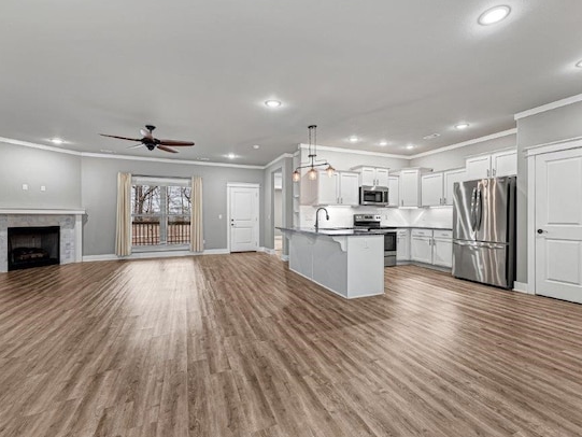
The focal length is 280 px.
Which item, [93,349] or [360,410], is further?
[93,349]

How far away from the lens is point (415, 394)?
1.89m

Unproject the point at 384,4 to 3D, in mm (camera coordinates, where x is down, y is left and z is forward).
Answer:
(-1635, -722, 2125)

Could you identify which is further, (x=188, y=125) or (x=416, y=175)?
(x=416, y=175)

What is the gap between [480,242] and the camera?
15.8ft

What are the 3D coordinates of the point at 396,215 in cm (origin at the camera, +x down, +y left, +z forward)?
(-7, -288, 753)

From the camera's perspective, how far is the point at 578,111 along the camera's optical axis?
3.64 meters

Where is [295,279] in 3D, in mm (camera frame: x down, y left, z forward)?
(1151, -99, 5373)

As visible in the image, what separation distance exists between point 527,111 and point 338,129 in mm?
3003

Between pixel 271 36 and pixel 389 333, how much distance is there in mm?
3083

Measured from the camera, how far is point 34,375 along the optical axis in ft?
7.50

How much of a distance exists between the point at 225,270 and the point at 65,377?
4.16 meters

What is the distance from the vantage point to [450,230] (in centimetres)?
576

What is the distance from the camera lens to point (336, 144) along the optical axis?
6.54 m

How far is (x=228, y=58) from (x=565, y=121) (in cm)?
459

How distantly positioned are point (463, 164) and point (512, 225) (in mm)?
2213

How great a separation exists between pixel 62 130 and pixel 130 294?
12.1ft

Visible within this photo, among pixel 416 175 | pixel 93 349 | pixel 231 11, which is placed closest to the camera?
pixel 231 11

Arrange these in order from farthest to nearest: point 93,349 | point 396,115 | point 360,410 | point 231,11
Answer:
point 396,115 → point 93,349 → point 231,11 → point 360,410

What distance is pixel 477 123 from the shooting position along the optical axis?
4.86m

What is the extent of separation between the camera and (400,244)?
676 cm

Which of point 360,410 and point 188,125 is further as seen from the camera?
point 188,125

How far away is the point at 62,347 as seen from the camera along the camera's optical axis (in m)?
2.76
